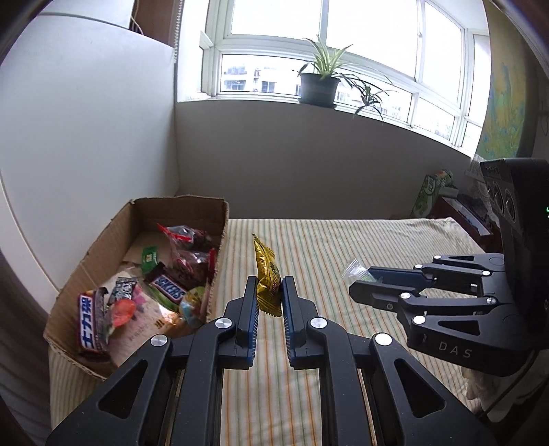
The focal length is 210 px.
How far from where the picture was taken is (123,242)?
25.7 centimetres

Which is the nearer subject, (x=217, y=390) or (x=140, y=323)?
(x=217, y=390)

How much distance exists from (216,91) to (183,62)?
0.678 m

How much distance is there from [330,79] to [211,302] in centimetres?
73.7

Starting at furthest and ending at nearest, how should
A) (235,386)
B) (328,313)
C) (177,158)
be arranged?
(177,158)
(328,313)
(235,386)

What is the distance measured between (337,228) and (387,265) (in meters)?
0.112

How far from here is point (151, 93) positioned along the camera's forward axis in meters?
0.388

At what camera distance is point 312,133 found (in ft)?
2.217

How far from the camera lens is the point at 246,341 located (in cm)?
7.1

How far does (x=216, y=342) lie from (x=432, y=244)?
46.3 cm

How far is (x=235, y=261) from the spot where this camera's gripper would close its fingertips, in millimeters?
163

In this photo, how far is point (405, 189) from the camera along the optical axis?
0.849 metres

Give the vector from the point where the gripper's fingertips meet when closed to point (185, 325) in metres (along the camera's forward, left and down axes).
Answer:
(0.037, 0.077, 0.054)

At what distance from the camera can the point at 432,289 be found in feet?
0.838

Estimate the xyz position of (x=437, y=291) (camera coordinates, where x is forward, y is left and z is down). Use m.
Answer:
(0.251, -0.269, 0.102)

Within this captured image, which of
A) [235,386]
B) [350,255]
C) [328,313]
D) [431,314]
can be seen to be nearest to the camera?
[431,314]

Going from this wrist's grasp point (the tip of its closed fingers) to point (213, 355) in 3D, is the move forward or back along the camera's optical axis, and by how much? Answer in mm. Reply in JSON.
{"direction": "back", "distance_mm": 71}

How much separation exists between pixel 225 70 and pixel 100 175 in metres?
1.255

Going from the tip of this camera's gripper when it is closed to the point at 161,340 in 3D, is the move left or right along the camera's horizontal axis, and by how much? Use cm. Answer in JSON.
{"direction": "left", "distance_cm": 4.1}

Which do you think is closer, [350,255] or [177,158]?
[350,255]

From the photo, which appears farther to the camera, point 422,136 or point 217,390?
point 422,136

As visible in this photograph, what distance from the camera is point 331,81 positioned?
572 millimetres

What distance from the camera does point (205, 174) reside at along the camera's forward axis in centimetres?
72.3

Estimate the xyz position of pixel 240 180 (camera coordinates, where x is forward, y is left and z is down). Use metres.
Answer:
(0.753, 0.110, -0.172)

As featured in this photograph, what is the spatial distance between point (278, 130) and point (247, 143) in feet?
0.369

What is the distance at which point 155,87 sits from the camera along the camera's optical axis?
1.316 ft

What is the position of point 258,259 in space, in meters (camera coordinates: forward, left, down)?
(0.115, 0.007, 0.017)
